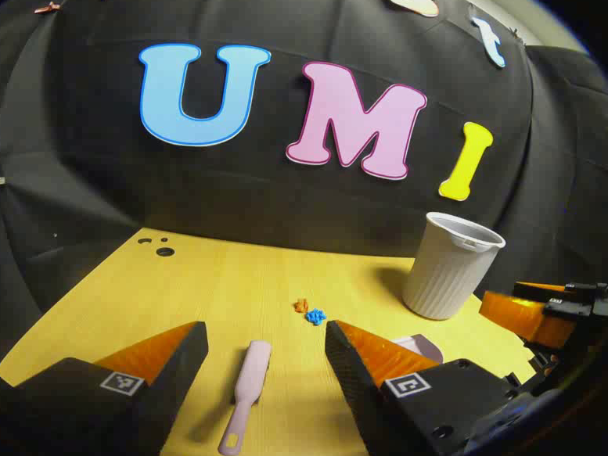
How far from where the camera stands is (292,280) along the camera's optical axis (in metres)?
0.62

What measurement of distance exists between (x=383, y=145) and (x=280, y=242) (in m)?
0.42

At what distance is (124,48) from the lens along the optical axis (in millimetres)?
336

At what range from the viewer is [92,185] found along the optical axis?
518 millimetres

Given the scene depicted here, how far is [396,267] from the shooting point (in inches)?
30.55

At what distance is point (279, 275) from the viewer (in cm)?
62.6

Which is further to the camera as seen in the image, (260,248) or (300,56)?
(260,248)

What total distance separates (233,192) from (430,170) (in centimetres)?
57.5

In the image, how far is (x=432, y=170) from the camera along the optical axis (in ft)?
2.19

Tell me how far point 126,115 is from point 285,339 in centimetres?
68.7

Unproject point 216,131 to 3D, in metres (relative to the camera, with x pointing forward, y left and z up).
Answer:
(0.513, 0.197, 0.256)

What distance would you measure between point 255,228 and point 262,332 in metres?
0.34

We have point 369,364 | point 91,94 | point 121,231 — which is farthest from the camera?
point 121,231

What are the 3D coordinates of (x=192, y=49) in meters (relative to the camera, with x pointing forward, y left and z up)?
(0.392, 0.235, 0.468)

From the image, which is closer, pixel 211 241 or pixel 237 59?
pixel 237 59

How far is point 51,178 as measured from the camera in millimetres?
426

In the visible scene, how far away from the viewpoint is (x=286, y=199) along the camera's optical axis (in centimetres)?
65.2
